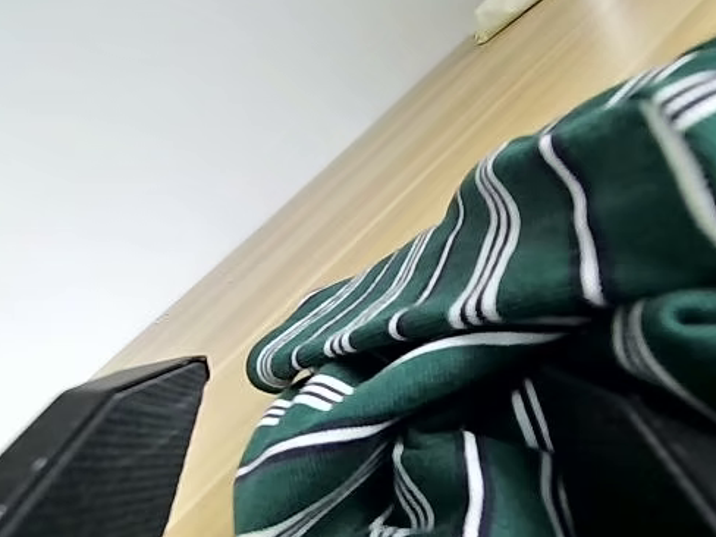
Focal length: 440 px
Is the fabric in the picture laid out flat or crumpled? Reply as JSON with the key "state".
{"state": "crumpled"}
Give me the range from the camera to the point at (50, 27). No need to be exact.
The camera is 50 centimetres from the point at (50, 27).
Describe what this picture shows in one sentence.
A crumpled dark green fabric with white and dark stripes lies on a light wood-look surface beside a plain pale wall, with black gripper parts at the lower edge of the view.
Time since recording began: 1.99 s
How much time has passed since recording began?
1.99 s
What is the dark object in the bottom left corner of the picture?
A black gripper finger
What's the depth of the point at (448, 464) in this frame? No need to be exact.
Approximately 8 centimetres.
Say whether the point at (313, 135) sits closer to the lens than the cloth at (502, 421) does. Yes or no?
No.
